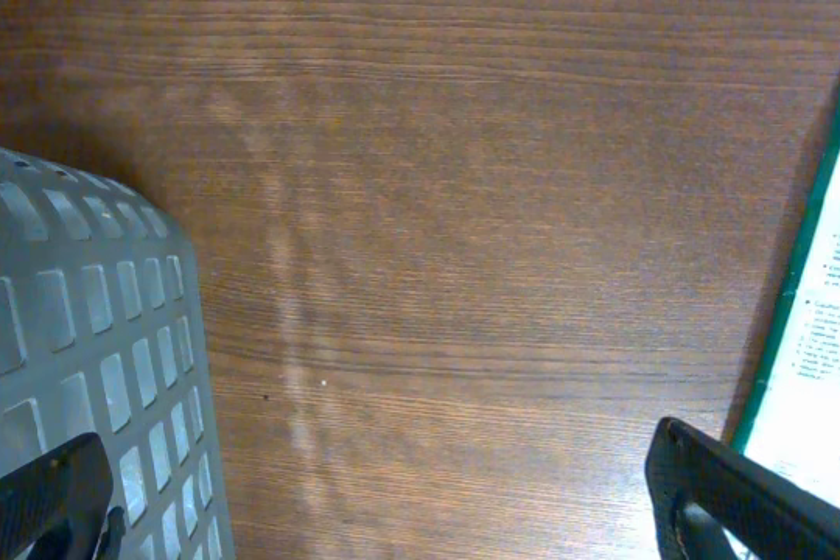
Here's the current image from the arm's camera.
Question: How far is the grey perforated basket at (39, 347) beyond where the jaws currently end, along the gripper axis? Answer in cm.
Answer: 5.6

Question: The grey perforated basket at (39, 347): left or right of the hand?
Answer: left

